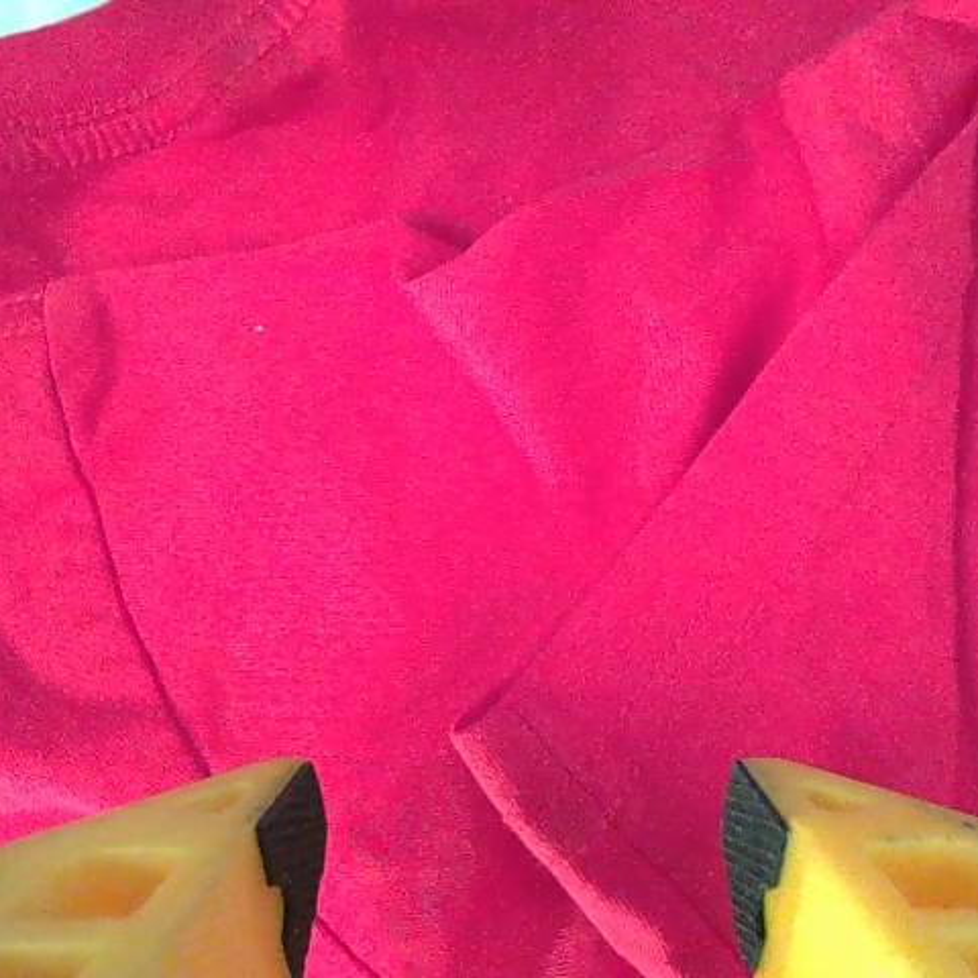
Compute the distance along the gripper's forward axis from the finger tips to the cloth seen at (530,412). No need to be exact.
approximately 56mm
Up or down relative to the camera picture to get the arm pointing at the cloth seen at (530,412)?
up
